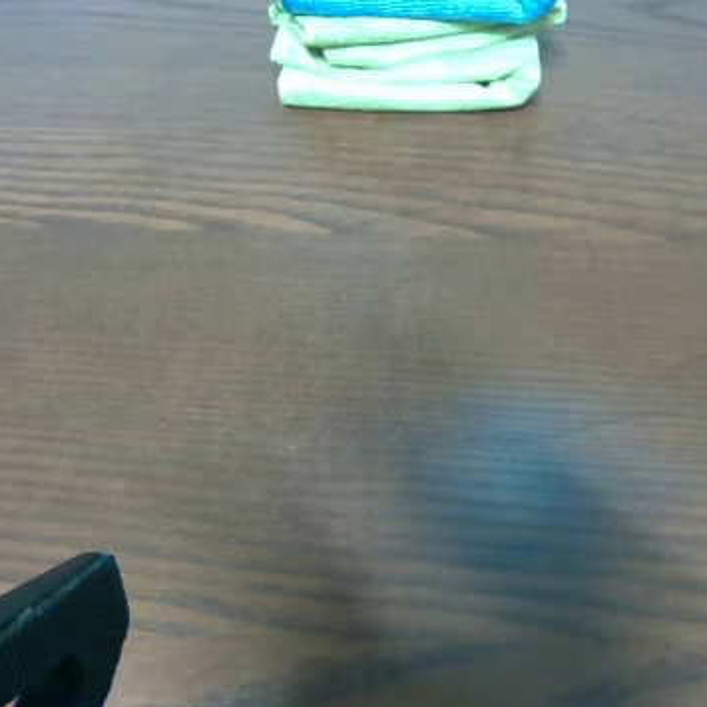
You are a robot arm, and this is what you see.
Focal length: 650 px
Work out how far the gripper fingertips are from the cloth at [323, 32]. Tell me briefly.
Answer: Close to 32.6 centimeters.
